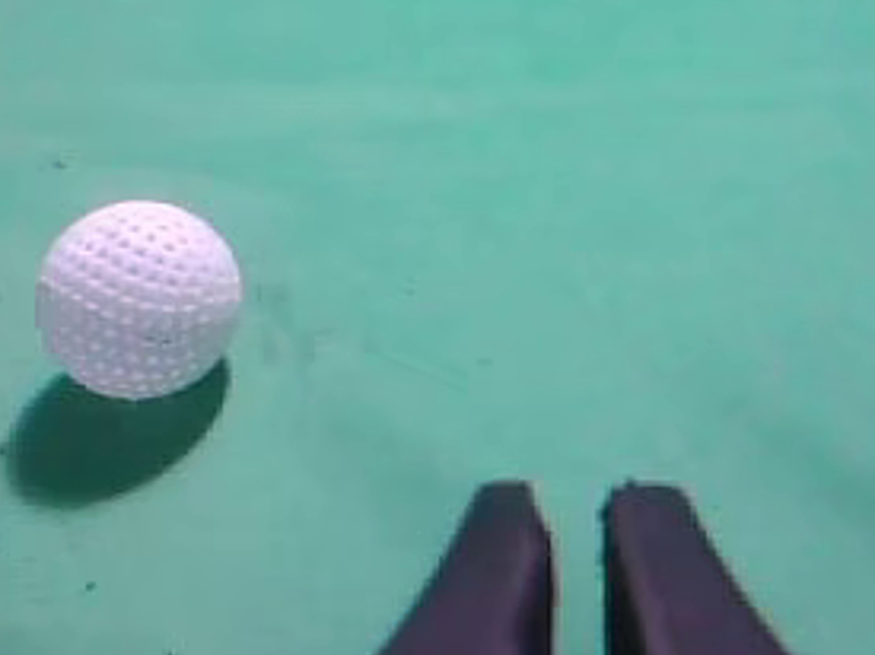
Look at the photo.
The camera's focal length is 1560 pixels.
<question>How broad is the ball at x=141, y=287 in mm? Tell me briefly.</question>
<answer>The ball at x=141, y=287: about 39 millimeters.</answer>
